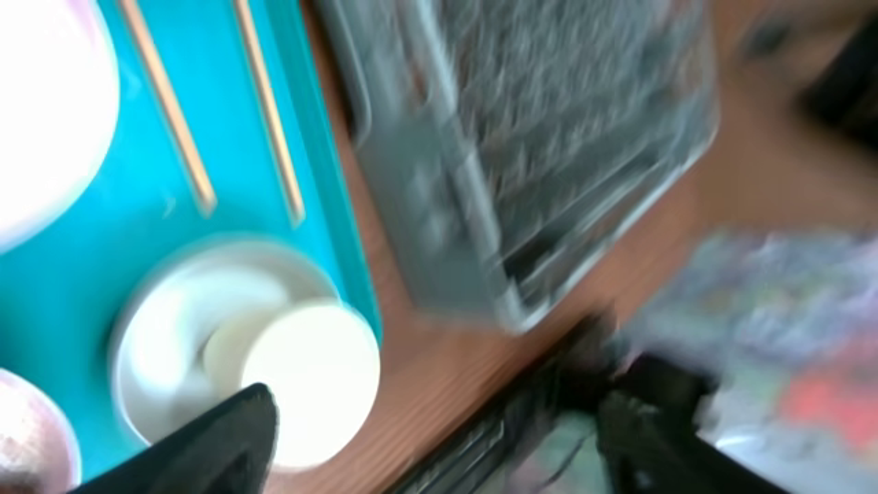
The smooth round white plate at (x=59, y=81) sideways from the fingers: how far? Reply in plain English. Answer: The off-center distance of the smooth round white plate at (x=59, y=81) from the gripper centerline is 184 mm left.
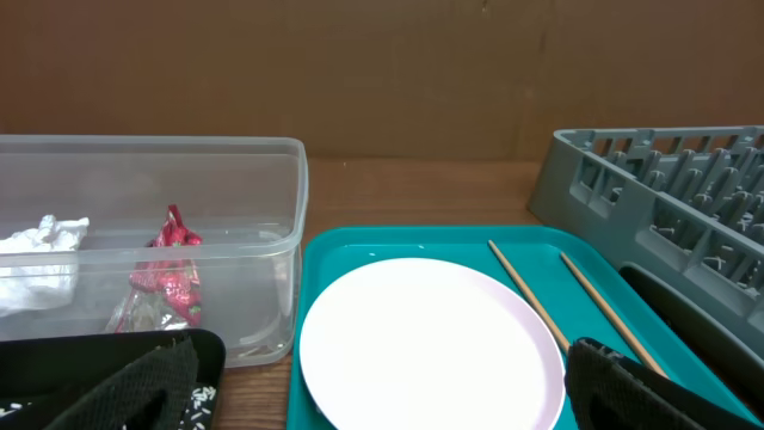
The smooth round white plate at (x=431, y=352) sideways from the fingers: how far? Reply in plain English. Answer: The off-center distance of the smooth round white plate at (x=431, y=352) from the gripper centerline is 37 mm right.
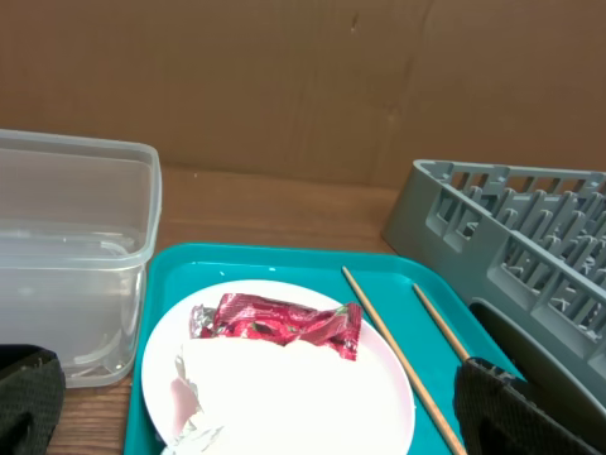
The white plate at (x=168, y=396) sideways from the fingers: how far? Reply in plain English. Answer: The off-center distance of the white plate at (x=168, y=396) from the gripper centerline is 59 mm left.
